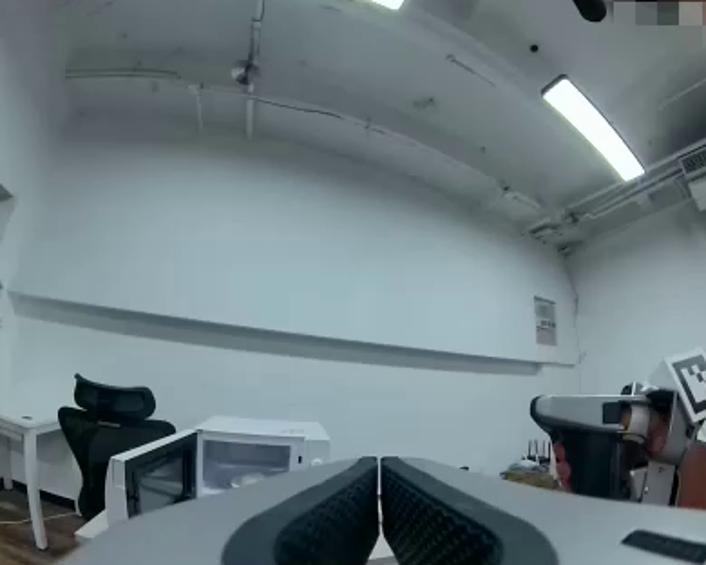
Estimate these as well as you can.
distance camera to the white microwave at column 247, row 457 = 0.91 metres
distance camera to the spot at column 549, row 296 = 2.77 metres
distance camera to the spot at column 623, row 267 = 2.36 metres
distance camera to the spot at column 344, row 330 = 1.93 metres
distance camera to the spot at column 433, row 328 = 2.15 metres
distance camera to the spot at column 308, row 158 = 2.31 metres
sensor-to-spot at column 382, row 205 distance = 2.38 metres
